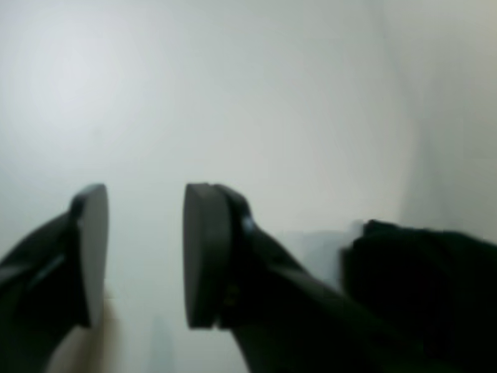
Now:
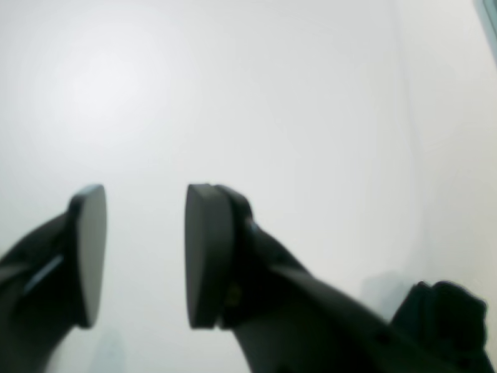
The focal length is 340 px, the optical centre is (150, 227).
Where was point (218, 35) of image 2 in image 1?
out of view
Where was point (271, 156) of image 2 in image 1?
[182, 99]
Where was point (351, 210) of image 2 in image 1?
[316, 142]
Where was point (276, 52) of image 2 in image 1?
out of view
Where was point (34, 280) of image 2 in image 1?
on the gripper
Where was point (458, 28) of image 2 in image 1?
out of view
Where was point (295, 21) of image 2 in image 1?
out of view
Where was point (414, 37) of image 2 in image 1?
out of view
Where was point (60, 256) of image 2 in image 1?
on the gripper
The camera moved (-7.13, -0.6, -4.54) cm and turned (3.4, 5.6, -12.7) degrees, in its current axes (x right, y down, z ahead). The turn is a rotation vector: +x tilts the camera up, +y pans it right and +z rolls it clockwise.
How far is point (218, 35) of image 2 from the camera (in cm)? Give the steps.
Match in image 1: out of view, so can't triangulate
Estimated depth ≈ 21.1 cm
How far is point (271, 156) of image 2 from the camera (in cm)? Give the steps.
Match in image 1: (182, 99)
Lens distortion: small
Corrected for the turn = (182, 99) rotated by (-3.4, -5.6, 12.7) degrees = (173, 129)
Parallax in x = 173 - 271 = -98 px
Pixels from centre = 173 - 150 = 23 px
Depth = (focal length * move right - pixels from centre * move ahead) / parallax = (340 * (-7.13) - 23 * (-4.54)) / (-98) = (-2424.2 - (-104.42)) / (-98) = -2319.78 / (-98) = 23.7 cm
